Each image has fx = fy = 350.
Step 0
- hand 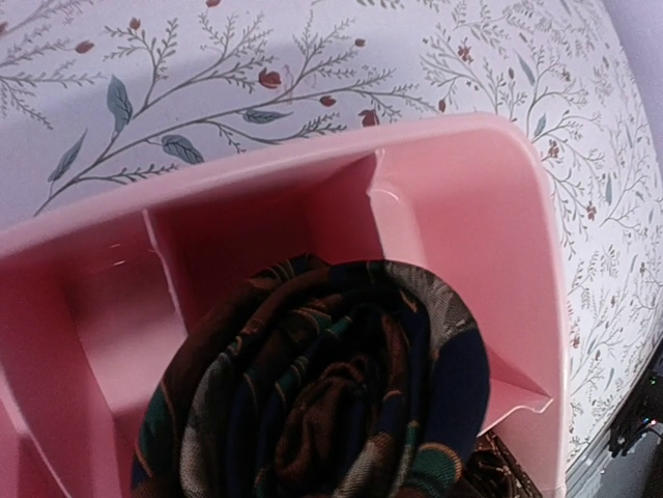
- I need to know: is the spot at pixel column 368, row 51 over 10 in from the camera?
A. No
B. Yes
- A.
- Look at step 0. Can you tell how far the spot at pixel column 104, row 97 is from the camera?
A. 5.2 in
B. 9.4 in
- A.
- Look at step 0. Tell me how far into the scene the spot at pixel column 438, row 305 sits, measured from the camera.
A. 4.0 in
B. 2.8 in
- B.
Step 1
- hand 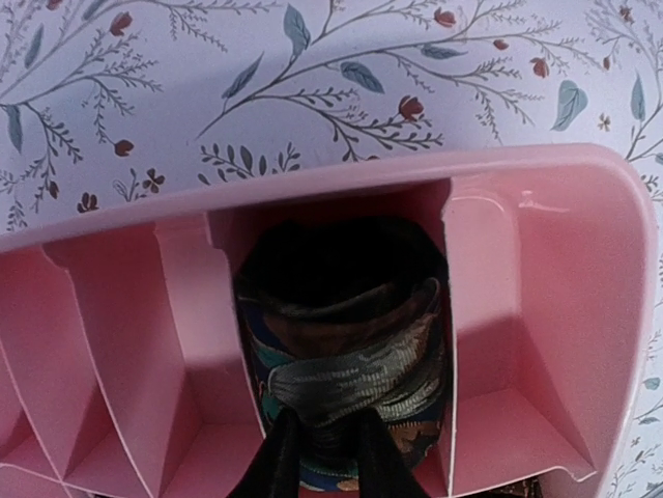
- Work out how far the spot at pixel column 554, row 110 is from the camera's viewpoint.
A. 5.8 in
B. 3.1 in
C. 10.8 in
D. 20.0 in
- A.
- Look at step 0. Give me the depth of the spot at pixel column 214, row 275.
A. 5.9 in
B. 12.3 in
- A.
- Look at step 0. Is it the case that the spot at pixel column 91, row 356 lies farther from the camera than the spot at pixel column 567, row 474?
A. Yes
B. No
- B.
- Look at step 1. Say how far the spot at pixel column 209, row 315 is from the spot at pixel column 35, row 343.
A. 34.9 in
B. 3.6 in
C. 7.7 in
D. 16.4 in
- B.
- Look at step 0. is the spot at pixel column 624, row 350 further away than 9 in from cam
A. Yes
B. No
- A.
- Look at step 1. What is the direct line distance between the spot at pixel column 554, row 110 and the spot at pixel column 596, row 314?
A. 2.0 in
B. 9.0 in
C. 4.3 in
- C.
